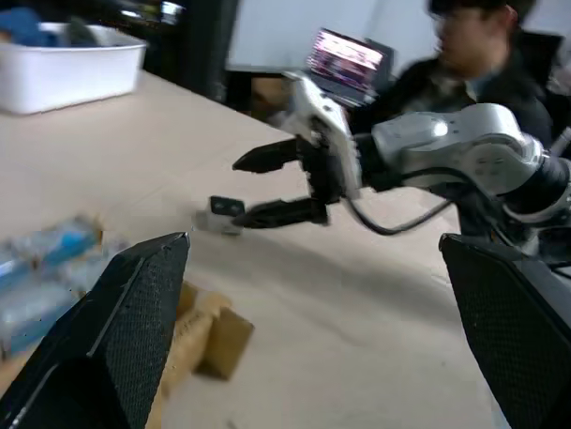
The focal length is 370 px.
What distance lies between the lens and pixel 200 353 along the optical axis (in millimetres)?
239

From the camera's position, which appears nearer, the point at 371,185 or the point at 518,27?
the point at 371,185

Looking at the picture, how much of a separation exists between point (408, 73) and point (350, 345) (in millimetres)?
991

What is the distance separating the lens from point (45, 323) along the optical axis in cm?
19.4

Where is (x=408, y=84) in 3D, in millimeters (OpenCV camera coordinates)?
(356, -379, 1081)

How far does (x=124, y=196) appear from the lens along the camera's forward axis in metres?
0.392

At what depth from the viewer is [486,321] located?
8.0 cm

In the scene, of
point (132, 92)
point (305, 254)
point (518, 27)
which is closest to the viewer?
point (305, 254)

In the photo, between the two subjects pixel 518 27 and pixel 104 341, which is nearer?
pixel 104 341

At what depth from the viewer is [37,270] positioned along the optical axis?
0.225 meters

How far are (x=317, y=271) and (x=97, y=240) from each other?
20.8 cm

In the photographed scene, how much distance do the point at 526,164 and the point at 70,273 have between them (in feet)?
1.145

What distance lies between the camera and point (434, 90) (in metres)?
1.004

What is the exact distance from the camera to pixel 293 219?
336mm

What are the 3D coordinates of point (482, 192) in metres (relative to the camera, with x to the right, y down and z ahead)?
(0.180, -0.020, 0.341)

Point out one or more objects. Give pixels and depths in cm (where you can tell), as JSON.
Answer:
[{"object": "seated person", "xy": [468, 48], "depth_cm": 91.3}, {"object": "laptop", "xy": [351, 57]}]

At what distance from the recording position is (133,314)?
6.7 cm

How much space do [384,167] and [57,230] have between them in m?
0.260
